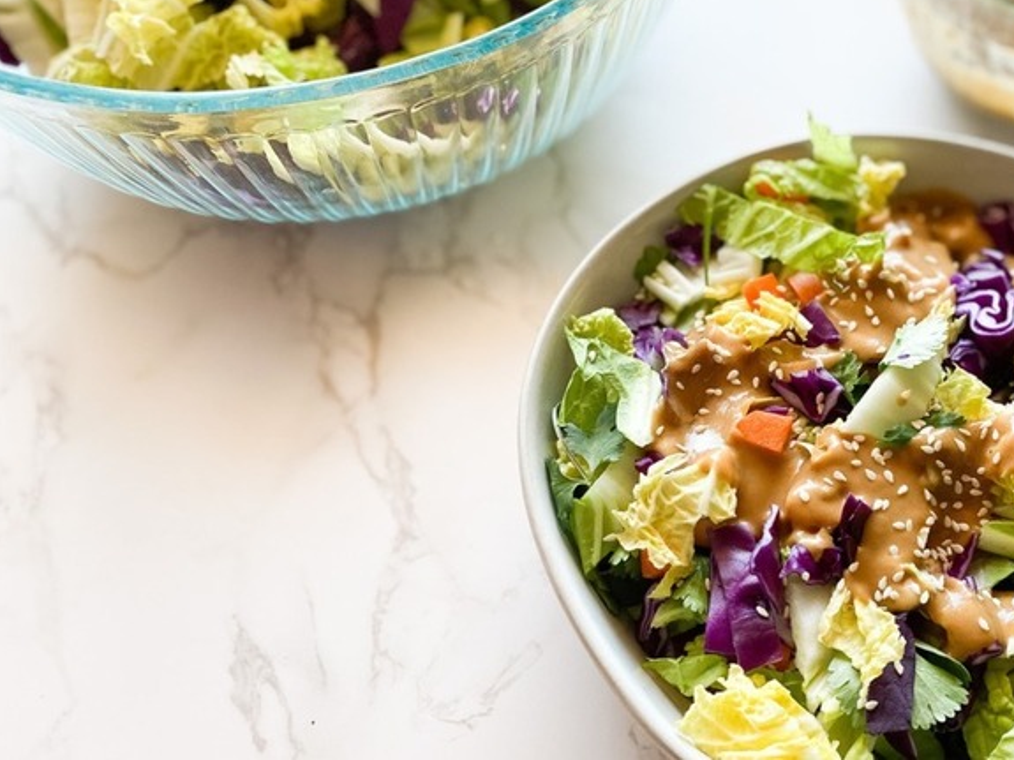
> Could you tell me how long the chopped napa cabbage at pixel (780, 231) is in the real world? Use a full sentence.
Taking its longest dimension, the chopped napa cabbage at pixel (780, 231) measures about 55 millimetres.
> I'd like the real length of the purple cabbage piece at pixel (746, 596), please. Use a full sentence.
At its longest, the purple cabbage piece at pixel (746, 596) measures roughly 36 millimetres.
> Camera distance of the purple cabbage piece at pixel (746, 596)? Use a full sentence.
In this image, the depth of the purple cabbage piece at pixel (746, 596) is roughly 478 millimetres.
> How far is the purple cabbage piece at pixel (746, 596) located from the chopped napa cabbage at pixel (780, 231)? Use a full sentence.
The Euclidean distance from the purple cabbage piece at pixel (746, 596) to the chopped napa cabbage at pixel (780, 231) measures 106 millimetres.
